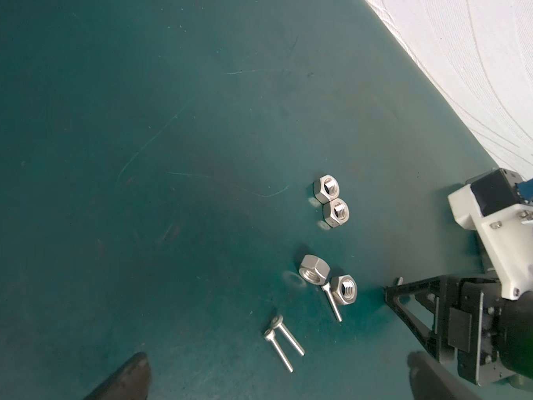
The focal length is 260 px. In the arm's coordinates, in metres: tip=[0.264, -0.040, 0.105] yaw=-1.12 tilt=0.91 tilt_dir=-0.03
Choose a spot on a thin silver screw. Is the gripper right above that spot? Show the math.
Thin silver screw: at (271, 332)
Going straight down, the gripper lands at: (200, 346)
Gap right in the picture ≈ 0.051 m
Gap up in the picture ≈ 0.006 m
Picture right, in the arm's axes = (cos(yaw), sin(yaw)) = (cos(-1.12), sin(-1.12)) = (0.436, -0.900)
Picture up, in the arm's axes = (-sin(yaw), cos(yaw)) = (0.900, 0.436)
Move = gap right × picture right + gap up × picture up = 0.051 × (0.436, -0.900) + 0.006 × (0.900, 0.436) = (0.028, -0.043) m
Goal = tip + move = (0.264, -0.040) + (0.028, -0.043) = (0.292, -0.083) m
Length of the move = √(0.028² + (-0.043)²) = 0.051 m
Lined up (within 0.02 m)? 0.051 ≥ 0.02, so no
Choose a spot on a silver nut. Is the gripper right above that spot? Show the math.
Silver nut: at (326, 188)
Going straight down, the gripper lands at: (200, 346)
Gap right in the picture ≈ 0.109 m
Gap up in the picture ≈ 0.127 m
Picture right, in the arm's axes = (cos(yaw), sin(yaw)) = (cos(-1.12), sin(-1.12)) = (0.436, -0.900)
Picture up, in the arm's axes = (-sin(yaw), cos(yaw)) = (0.900, 0.436)
Move = gap right × picture right + gap up × picture up = 0.109 × (0.436, -0.900) + 0.127 × (0.900, 0.436) = (0.162, -0.043) m
Goal = tip + move = (0.264, -0.040) + (0.162, -0.043) = (0.426, -0.083) m
Length of the move = √(0.162² + (-0.043)²) = 0.168 m
Lined up (within 0.02 m)? 0.168 ≥ 0.02, so no
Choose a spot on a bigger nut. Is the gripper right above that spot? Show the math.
Bigger nut: at (313, 268)
Going straight down, the gripper lands at: (200, 346)
Gap right in the picture ≈ 0.079 m
Gap up in the picture ≈ 0.050 m
Picture right, in the arm's axes = (cos(yaw), sin(yaw)) = (cos(-1.12), sin(-1.12)) = (0.436, -0.900)
Picture up, in the arm's axes = (-sin(yaw), cos(yaw)) = (0.900, 0.436)
Move = gap right × picture right + gap up × picture up = 0.079 × (0.436, -0.900) + 0.050 × (0.900, 0.436) = (0.079, -0.049) m
Goal = tip + move = (0.264, -0.040) + (0.079, -0.049) = (0.343, -0.089) m
Length of the move = √(0.079² + (-0.049)²) = 0.093 m
Lined up (within 0.02 m)? 0.093 ≥ 0.02, so no
